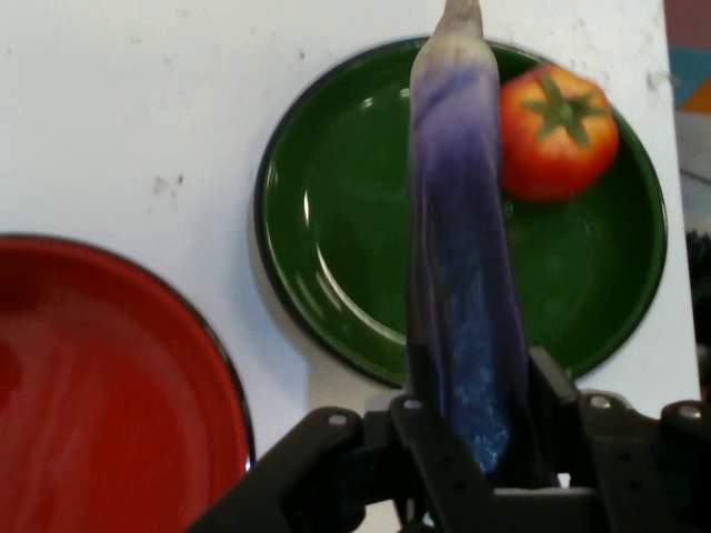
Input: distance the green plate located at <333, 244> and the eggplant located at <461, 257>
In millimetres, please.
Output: roughly 217 millimetres
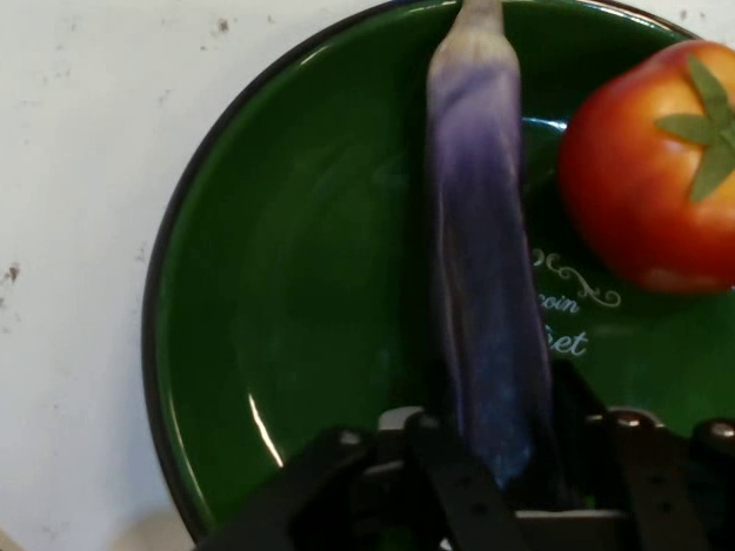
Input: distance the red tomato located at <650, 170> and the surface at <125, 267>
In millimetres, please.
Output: roughly 163 millimetres
